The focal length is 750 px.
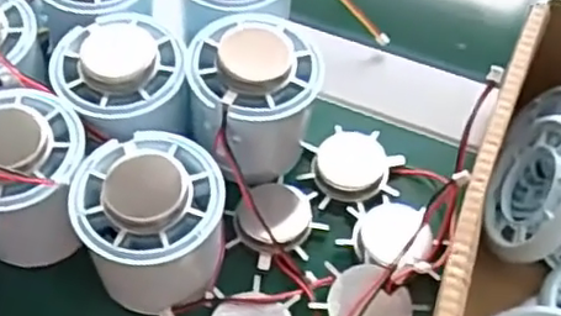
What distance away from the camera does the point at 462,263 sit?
236mm

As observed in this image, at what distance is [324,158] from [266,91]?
0.052 m

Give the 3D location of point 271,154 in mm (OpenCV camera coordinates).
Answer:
(-4, -1, 322)

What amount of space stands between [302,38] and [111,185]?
103 mm

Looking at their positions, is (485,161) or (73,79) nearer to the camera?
(485,161)

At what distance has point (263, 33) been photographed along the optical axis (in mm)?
309

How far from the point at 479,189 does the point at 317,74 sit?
3.38 inches

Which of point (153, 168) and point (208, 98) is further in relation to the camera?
point (208, 98)

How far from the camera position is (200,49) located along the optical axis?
1.003 feet

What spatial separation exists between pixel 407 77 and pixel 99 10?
0.155 m

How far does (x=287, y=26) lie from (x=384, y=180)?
0.258ft

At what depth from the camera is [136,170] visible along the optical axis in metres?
0.265

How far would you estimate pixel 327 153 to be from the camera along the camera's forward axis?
335mm

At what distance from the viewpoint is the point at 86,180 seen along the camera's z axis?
27.2 centimetres

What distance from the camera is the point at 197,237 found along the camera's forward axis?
262 millimetres

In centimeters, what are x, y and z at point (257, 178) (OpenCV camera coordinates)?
(-1.0, 0.9, 32.5)

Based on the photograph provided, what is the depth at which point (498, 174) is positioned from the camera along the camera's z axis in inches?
12.31

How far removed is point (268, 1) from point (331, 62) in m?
0.063

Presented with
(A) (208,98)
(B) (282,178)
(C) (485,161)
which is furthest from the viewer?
(B) (282,178)

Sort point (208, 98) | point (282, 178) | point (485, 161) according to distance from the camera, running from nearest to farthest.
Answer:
1. point (485, 161)
2. point (208, 98)
3. point (282, 178)

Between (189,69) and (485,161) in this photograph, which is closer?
(485,161)

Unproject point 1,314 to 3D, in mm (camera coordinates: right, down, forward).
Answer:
(-119, 67, 314)

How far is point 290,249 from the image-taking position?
0.310 meters
